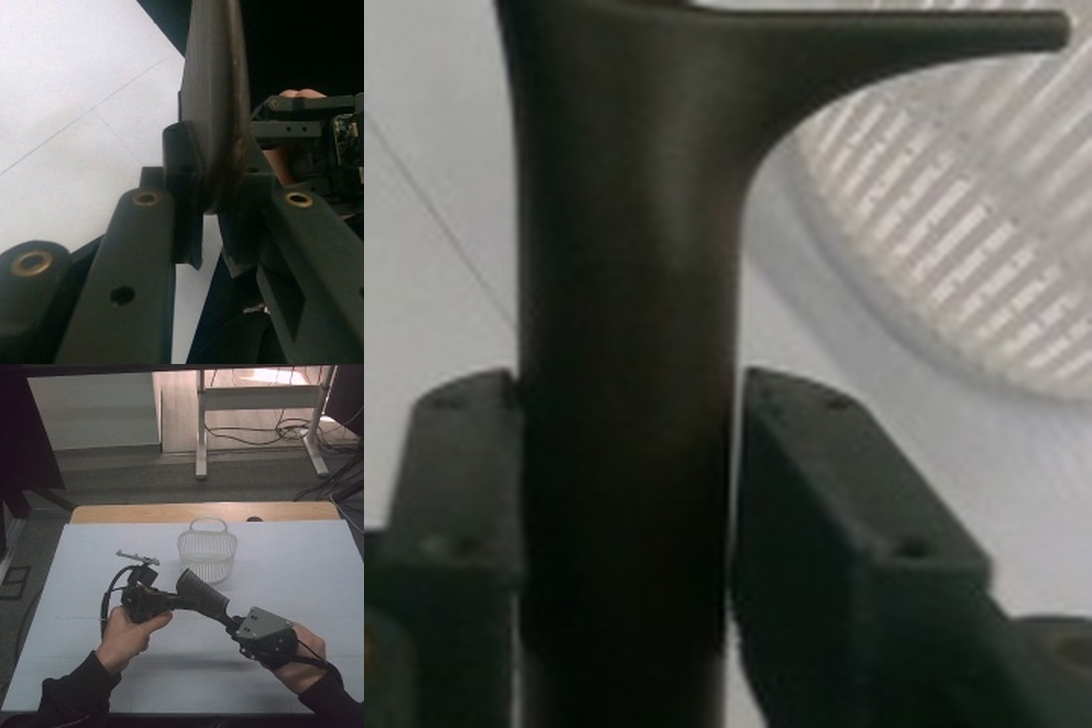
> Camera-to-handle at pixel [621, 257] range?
9.1cm.
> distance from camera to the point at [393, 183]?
24.9cm.
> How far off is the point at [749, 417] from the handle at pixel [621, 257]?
1.8cm.
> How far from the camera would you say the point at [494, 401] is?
9.7cm.
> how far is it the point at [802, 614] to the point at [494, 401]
3.2cm.
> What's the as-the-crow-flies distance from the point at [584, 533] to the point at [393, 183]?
17.7cm.
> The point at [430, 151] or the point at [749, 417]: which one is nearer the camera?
The point at [749, 417].
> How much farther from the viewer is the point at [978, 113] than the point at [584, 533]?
16.6cm.
